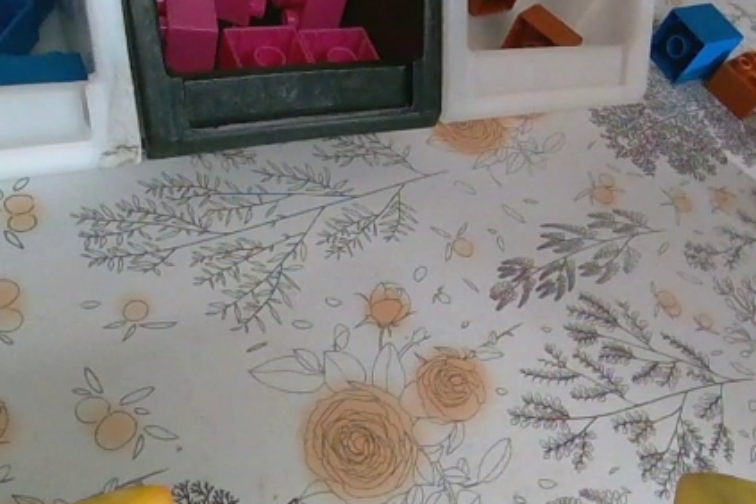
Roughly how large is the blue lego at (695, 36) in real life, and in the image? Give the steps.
True size ≈ 4.8 cm
Endpoints: (662, 73), (719, 11)
Size in the image = sqrt((719 - 662)^2 + (73 - 11)^2) = 84 px
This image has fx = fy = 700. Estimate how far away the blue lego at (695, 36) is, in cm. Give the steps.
Distance = focal length * true size / size in the image = 700 * 4.8 / 84 = 40.0 cm
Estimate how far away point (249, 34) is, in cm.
29.2
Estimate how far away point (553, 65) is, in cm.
31.6
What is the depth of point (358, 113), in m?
0.277
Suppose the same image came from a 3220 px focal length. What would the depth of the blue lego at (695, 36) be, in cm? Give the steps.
Distance = focal length * true size / size in the image = 3220 * 4.8 / 84 = 184.0 cm
